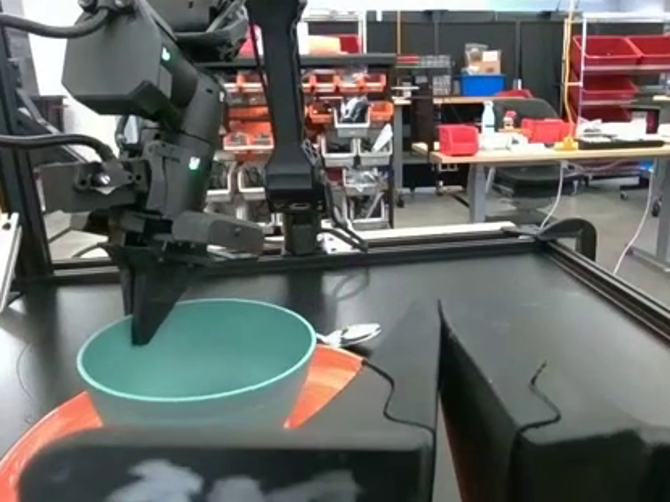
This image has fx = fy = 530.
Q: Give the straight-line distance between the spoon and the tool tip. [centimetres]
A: 40.9cm
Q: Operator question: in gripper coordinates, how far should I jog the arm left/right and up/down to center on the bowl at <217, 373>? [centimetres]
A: left 13.4cm; down 17.8cm
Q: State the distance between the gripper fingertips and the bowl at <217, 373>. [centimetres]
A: 31.8cm
